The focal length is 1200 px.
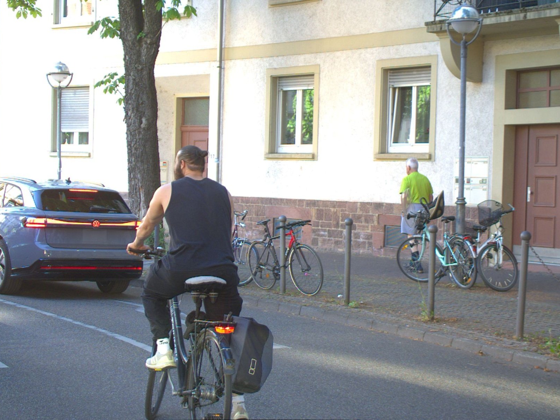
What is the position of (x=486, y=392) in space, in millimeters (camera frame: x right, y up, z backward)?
(1581, -1390, -9218)

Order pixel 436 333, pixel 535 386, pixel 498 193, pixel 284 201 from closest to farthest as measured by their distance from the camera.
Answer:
1. pixel 535 386
2. pixel 436 333
3. pixel 498 193
4. pixel 284 201

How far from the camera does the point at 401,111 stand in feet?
71.4

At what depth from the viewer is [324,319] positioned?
14.1m

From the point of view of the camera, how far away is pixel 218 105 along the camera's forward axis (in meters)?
27.5

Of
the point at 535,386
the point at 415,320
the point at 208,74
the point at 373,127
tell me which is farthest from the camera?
the point at 208,74

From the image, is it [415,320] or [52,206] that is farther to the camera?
[52,206]

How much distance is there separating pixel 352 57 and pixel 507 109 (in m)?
3.92

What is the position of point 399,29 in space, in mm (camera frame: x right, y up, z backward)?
(2130, 3208, -21495)

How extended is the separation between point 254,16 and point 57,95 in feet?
20.9

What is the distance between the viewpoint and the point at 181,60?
26.0 m

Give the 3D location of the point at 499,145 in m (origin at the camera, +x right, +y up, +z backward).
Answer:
(3.58, 1.05, -19.66)

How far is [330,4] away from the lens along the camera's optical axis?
2292 cm

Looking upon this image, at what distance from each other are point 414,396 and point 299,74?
50.0ft

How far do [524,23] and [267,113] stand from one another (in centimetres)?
740

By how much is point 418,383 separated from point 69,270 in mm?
6524

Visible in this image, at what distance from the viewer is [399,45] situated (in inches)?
850

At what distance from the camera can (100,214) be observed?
50.0 feet

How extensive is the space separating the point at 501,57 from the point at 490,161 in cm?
169

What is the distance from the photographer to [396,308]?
14.3 meters

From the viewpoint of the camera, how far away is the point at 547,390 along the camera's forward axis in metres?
9.38

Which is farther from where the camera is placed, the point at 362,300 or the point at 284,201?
the point at 284,201
